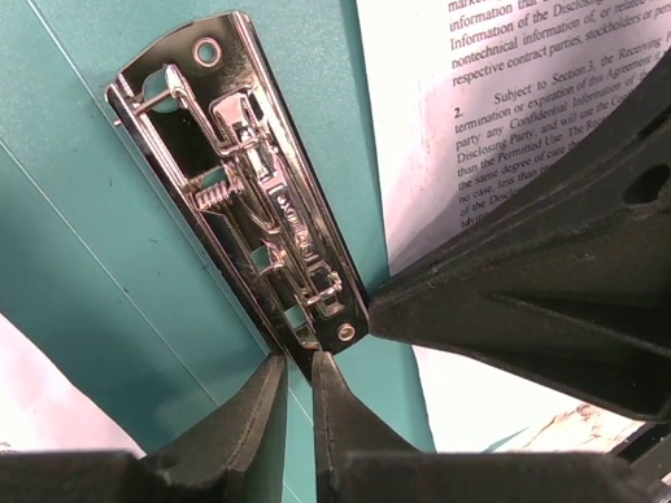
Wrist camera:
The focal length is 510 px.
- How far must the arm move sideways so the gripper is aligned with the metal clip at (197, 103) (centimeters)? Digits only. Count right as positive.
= -2.2
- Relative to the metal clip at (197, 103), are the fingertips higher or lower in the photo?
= lower
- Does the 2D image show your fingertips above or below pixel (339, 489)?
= above
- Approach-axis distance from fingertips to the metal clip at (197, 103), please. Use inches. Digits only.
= 0.9
